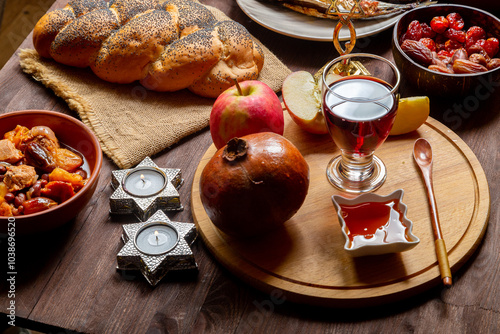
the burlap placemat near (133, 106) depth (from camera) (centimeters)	83.9
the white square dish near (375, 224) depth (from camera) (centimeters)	66.3
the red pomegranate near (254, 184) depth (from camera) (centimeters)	62.8
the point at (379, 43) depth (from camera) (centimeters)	90.4
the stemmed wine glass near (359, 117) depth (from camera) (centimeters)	66.5
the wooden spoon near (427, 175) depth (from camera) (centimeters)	70.7
